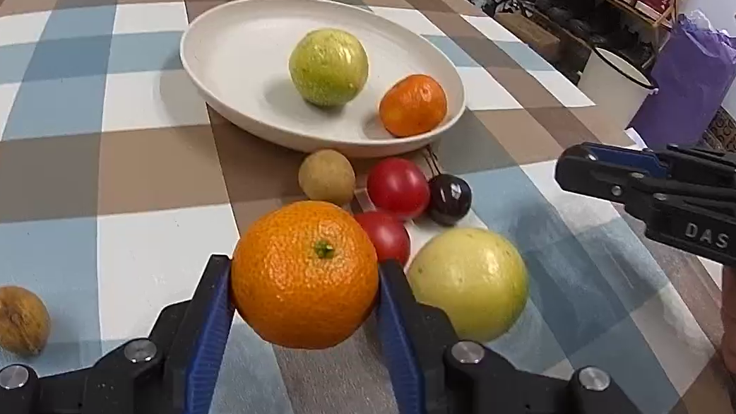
**Out of the small orange at (413,105) and the wrinkled fruit at (15,318), which is larger in reality?
A) the small orange
B) the wrinkled fruit**
A

**Does the plate at (244,30) have to move farther from or closer to the camera to get to the wrinkled fruit at (15,318)?
A) farther
B) closer**
B

**I'm trying to figure out the layout here. Is the wrinkled fruit at (15,318) on the left or the right of the small orange at (413,105) in the photo?
A) right
B) left**
B

**Would a robot that picked up the brown fruit at (327,176) and carried it to the wrinkled fruit at (15,318) need to move it farther from the camera or closer to the camera?
A) farther
B) closer**
B

**to bring the yellow fruit at (468,283) to the green fruit at (328,65), closer to camera or farther from camera?
A) farther
B) closer**
A

**Judging by depth from the camera, is the wrinkled fruit at (15,318) farther or closer than the small orange at (413,105)?
A) farther
B) closer**
B

